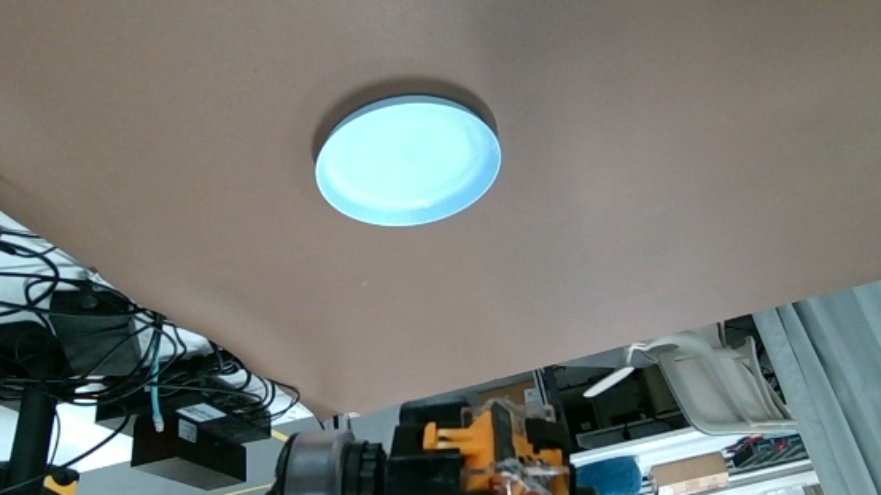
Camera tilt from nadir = 57 deg
